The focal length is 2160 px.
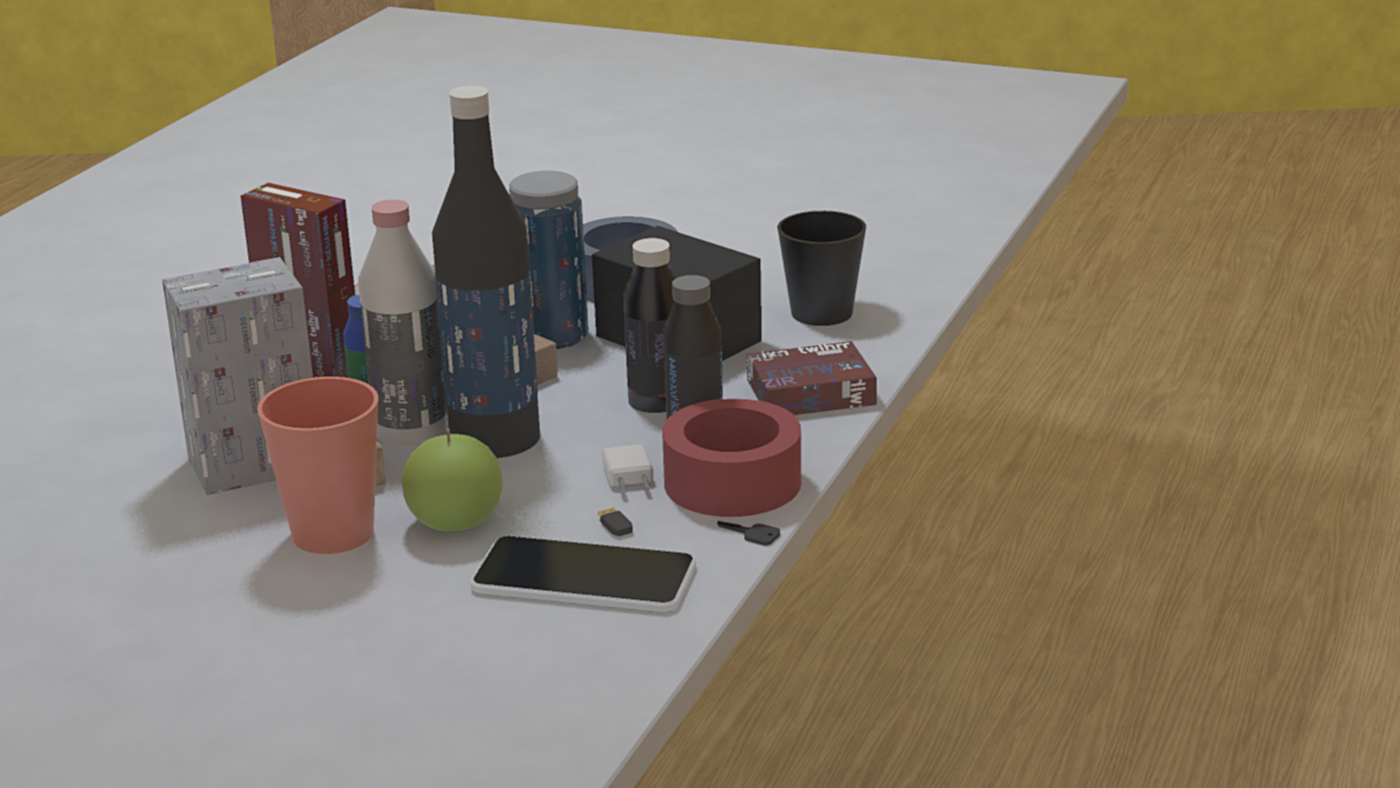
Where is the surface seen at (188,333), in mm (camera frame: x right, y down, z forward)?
(-394, -47, 1665)

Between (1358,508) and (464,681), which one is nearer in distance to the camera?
(464,681)

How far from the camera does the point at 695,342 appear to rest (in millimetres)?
1737

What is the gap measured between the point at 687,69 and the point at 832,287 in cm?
79.2

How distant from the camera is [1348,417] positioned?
334.1cm

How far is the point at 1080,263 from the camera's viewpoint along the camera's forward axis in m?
3.909

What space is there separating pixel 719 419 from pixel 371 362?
0.291m

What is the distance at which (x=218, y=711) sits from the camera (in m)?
1.455

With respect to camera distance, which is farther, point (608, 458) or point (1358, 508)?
point (1358, 508)

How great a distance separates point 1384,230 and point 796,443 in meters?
2.640

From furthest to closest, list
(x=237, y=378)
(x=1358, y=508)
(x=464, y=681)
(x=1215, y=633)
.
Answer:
(x=1358, y=508)
(x=1215, y=633)
(x=237, y=378)
(x=464, y=681)

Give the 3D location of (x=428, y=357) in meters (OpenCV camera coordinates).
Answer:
(-0.222, -0.030, 1.771)

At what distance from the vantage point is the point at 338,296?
186.8cm

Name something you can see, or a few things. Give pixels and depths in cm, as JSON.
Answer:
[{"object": "key", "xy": [754, 532], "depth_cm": 164.4}]

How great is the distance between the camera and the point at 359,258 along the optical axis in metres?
2.162

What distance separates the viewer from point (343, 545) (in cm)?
163.8

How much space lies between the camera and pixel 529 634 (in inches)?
60.27

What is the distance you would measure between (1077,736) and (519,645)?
1259mm
